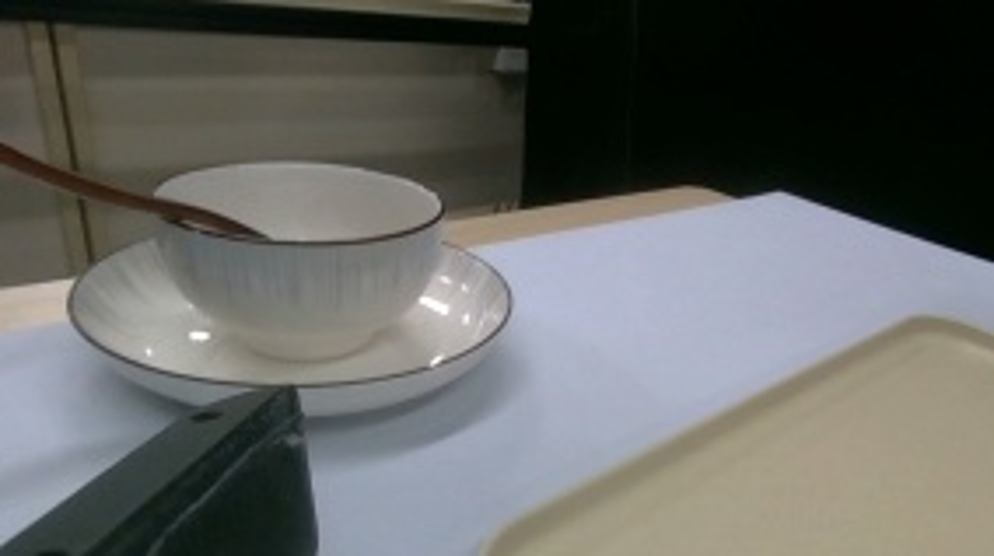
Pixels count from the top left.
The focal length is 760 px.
[request] is the bowl at (302, 291) thinner than 20 centimeters across
[reply] Yes
[request] Report the point-to-point distance between the bowl at (302, 291) and the saucer at (134, 316).
[reply] 10.1 centimeters
[request] Of the bowl at (302, 291) and the saucer at (134, 316), which sits deeper in the scene?
[reply] The saucer
